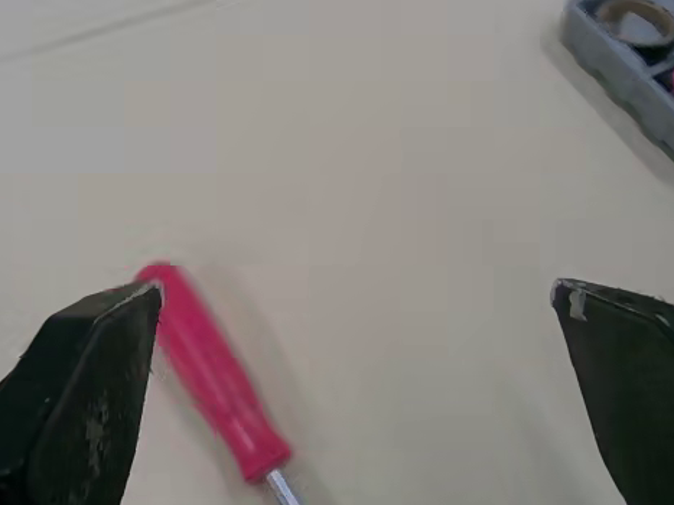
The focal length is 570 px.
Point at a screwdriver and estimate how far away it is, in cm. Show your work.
Pixel: (211, 372)
Opposite edges: (225, 441), (266, 416)
Size in pixels = √((266 − 225)² + (441 − 416)²) = 48 px
Real size ≈ 1.5 cm
Distance from the camera = focal length × real size ÷ size in pixels = 570 × 1.5 ÷ 48 = 17.8 cm
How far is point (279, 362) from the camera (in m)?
0.209
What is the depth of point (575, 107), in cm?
27.1
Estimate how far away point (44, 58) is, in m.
0.308
